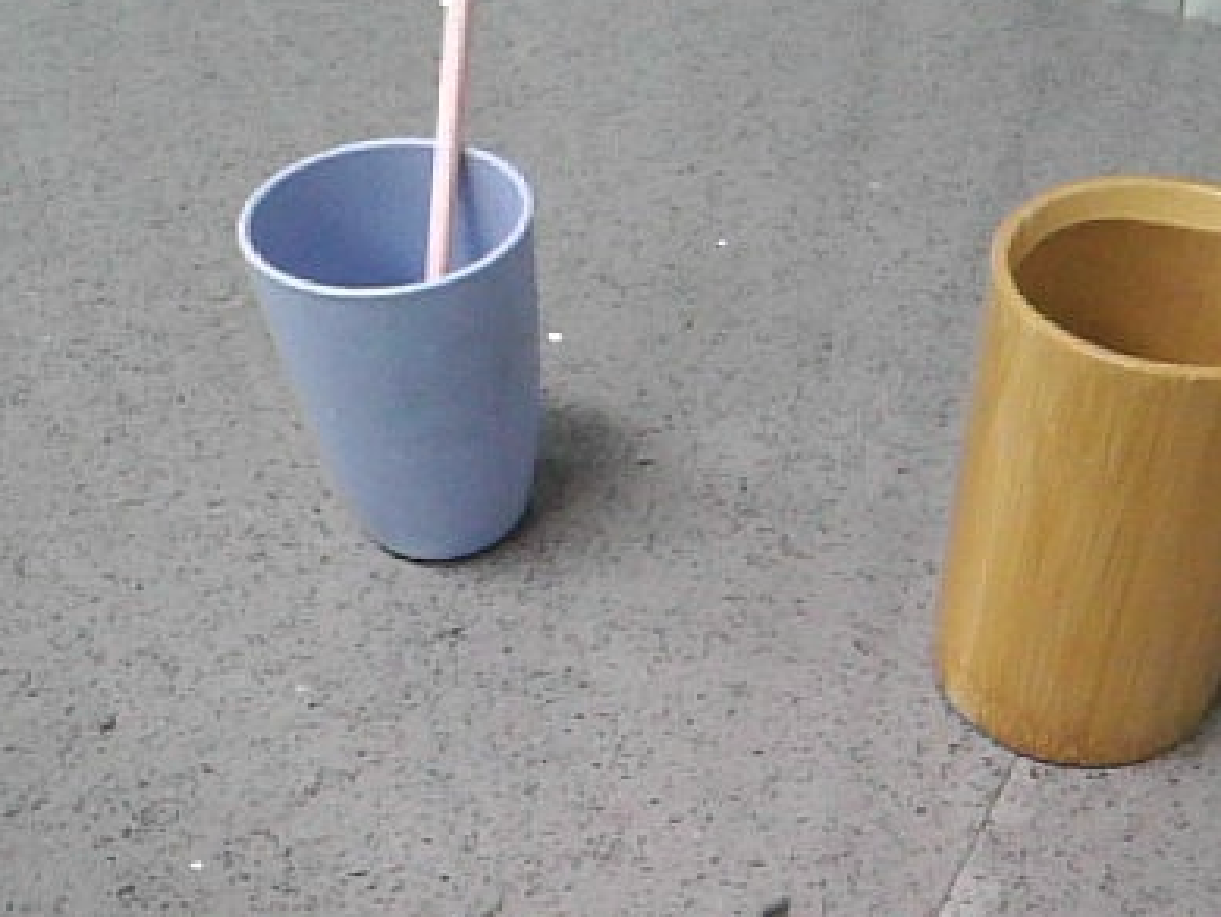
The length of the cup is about 0.12 m.
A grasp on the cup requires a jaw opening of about 0.07 m.
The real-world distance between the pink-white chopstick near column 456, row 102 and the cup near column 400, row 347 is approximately 0.08 m.
